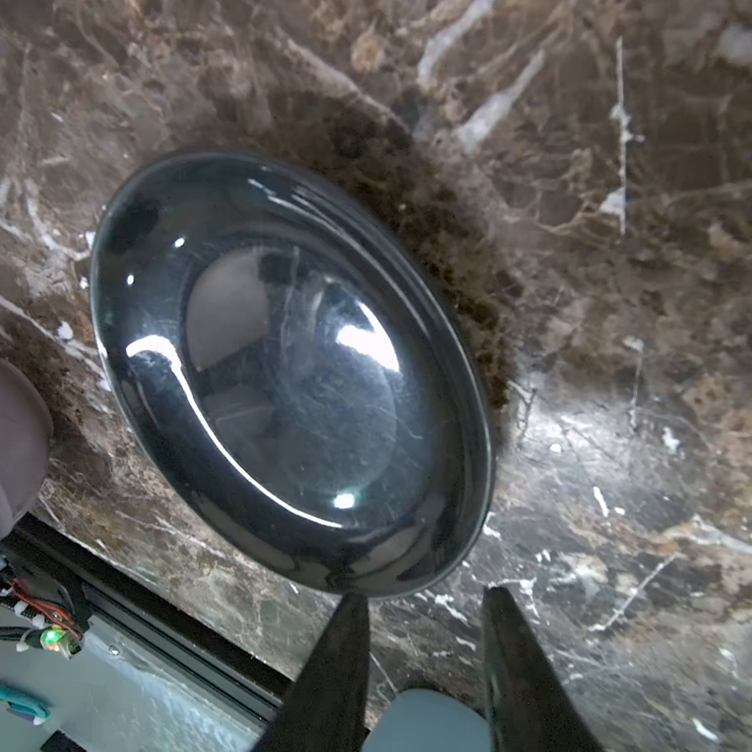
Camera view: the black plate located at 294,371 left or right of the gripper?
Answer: left
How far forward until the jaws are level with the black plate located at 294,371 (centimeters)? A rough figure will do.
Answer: 6
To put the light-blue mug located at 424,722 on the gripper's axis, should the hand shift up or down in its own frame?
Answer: down
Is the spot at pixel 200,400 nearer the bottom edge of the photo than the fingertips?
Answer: no
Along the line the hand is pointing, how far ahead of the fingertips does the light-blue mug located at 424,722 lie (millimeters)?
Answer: 42
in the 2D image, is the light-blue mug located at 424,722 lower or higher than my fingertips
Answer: lower
